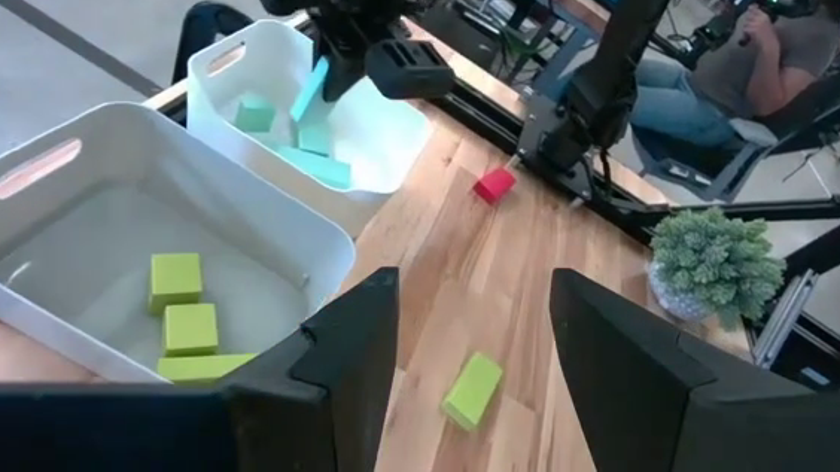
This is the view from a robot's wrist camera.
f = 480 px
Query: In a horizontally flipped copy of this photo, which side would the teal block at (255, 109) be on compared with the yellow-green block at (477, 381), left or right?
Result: right
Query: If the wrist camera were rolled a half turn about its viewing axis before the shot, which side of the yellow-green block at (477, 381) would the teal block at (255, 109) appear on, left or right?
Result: right
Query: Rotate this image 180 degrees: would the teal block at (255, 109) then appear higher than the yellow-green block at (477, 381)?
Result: no
